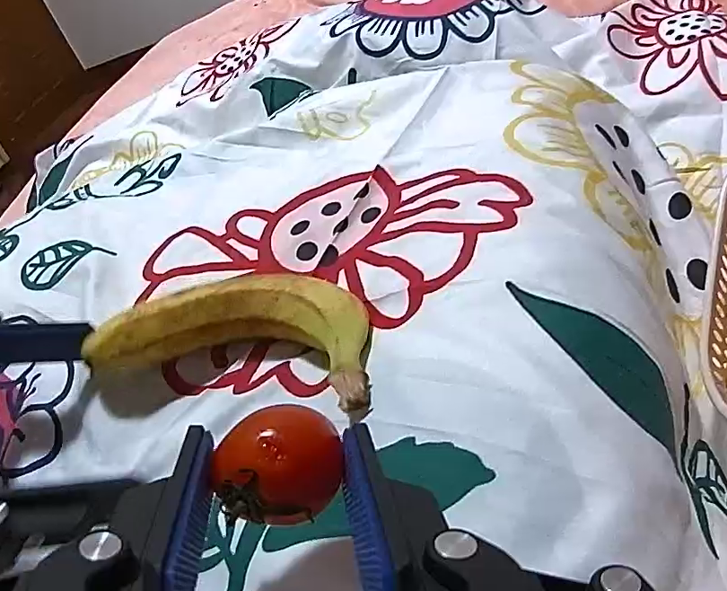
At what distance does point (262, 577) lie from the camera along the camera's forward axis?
0.14m

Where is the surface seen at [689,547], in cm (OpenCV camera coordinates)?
(11.8, 8.6, 15.5)

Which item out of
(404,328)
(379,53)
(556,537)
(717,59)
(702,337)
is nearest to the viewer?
(556,537)

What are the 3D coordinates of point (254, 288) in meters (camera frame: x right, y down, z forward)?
(-0.044, -0.003, 0.220)

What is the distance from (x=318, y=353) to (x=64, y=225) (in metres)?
0.22

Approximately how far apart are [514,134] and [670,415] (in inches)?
6.76

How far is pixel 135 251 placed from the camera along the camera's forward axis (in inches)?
12.17

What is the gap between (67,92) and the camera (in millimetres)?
3376

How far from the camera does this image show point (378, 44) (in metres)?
0.49

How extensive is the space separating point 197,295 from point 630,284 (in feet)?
0.60

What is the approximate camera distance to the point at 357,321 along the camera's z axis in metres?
0.21

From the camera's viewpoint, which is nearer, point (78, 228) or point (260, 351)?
point (260, 351)

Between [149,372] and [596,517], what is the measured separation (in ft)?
0.63

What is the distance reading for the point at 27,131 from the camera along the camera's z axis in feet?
10.16

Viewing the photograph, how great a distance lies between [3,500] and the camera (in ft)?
0.39

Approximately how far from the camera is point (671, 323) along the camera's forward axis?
243 millimetres

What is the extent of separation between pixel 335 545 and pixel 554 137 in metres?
0.24

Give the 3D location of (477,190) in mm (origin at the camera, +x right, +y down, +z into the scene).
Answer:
(56, -50, 259)

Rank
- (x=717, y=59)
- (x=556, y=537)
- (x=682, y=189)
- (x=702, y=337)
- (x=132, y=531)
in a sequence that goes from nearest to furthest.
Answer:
(x=132, y=531) → (x=556, y=537) → (x=702, y=337) → (x=682, y=189) → (x=717, y=59)

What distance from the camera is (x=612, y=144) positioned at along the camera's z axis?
316 millimetres

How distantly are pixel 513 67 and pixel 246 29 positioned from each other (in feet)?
2.73

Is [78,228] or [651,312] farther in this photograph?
[78,228]

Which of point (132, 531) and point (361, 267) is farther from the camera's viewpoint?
point (361, 267)
